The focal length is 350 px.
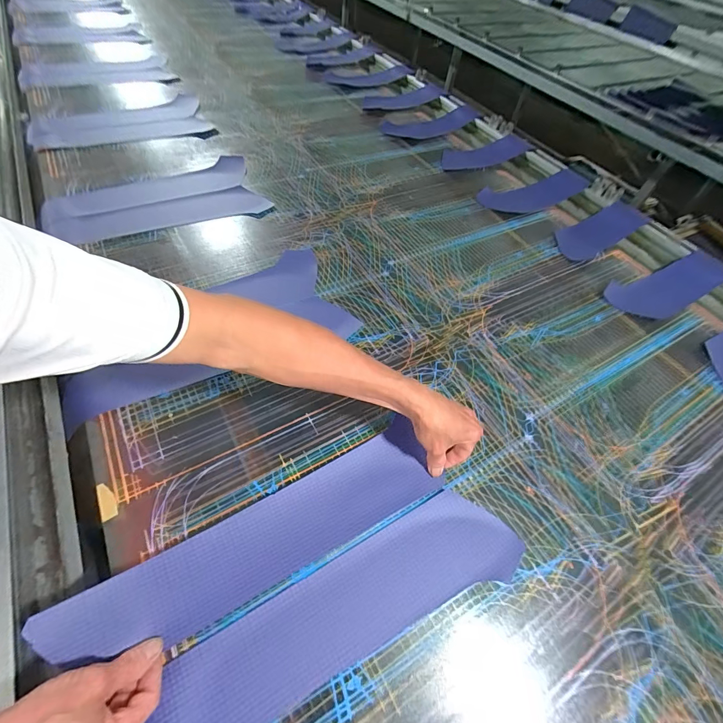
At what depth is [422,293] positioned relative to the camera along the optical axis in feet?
2.222

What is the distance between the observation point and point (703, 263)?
735 millimetres

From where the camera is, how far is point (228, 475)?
0.457 metres

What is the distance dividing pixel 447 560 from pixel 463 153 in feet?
3.349

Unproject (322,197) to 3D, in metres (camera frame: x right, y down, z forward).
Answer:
(-0.092, -0.391, 0.840)

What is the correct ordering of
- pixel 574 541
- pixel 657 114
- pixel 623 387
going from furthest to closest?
pixel 657 114 → pixel 623 387 → pixel 574 541

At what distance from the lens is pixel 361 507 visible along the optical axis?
1.461ft

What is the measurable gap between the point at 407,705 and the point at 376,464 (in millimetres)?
238

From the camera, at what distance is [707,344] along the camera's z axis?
2.136ft

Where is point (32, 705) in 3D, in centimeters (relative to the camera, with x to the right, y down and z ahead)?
(-24.2, 25.4, 26.1)

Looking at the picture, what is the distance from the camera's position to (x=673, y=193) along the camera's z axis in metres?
1.750

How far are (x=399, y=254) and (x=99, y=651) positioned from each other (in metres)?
0.716

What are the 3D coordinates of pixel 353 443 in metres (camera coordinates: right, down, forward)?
(-0.011, 0.114, 0.494)

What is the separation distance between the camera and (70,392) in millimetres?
503

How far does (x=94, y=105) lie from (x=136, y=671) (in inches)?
53.28

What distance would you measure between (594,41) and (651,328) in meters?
1.651

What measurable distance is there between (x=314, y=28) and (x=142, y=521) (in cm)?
210.9

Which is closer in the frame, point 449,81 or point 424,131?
point 424,131

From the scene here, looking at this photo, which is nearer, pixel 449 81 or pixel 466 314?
pixel 466 314

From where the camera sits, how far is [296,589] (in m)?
0.390

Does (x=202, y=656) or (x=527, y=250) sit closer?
(x=202, y=656)

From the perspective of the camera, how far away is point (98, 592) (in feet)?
1.125

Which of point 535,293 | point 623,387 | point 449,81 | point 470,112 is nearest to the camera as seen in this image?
point 623,387
